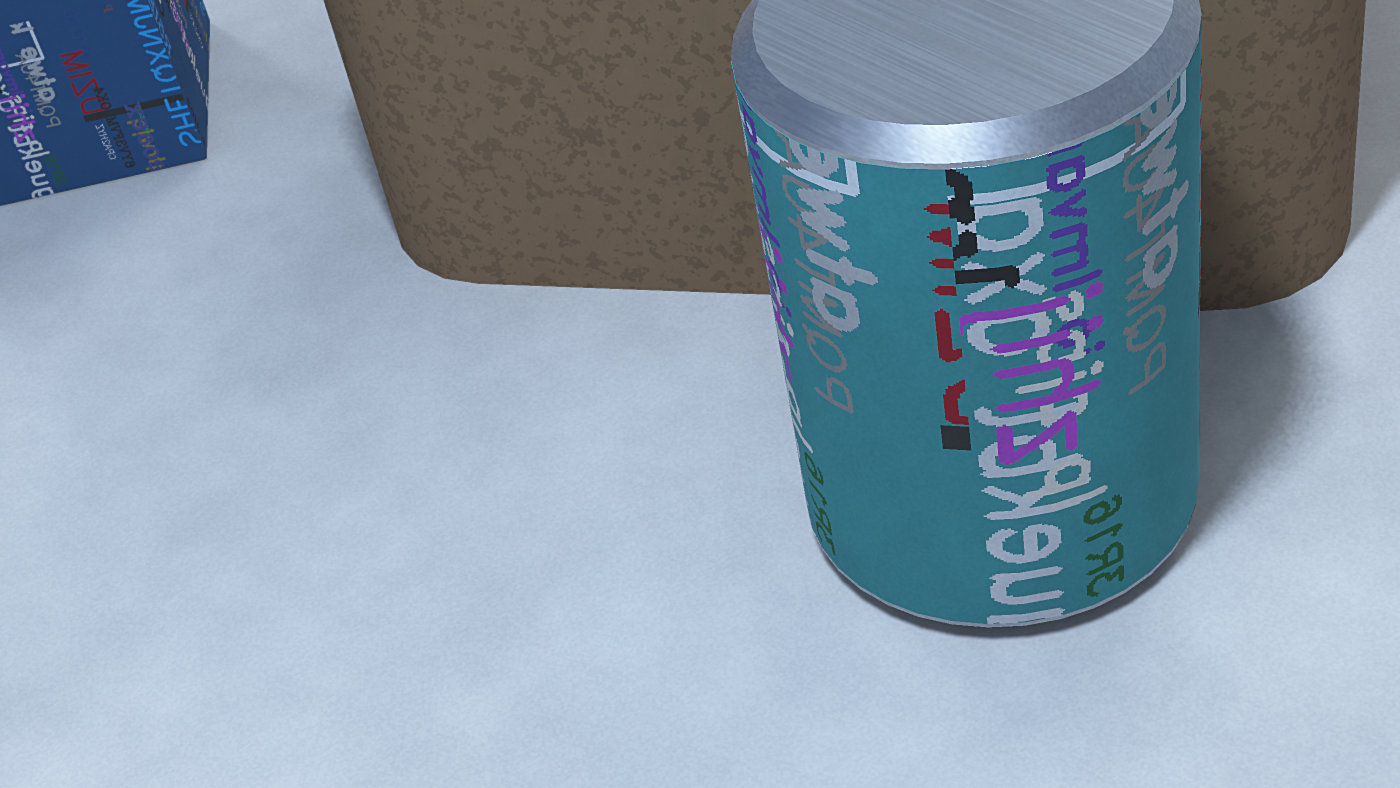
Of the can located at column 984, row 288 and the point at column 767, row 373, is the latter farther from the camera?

Yes.

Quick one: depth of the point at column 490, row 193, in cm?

45.5 cm.

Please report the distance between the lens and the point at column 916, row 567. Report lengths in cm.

36.5 cm.

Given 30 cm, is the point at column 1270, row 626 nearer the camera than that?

No.

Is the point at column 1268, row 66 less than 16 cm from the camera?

No.

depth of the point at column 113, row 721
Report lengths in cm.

39.1 cm.

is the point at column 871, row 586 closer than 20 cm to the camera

No.

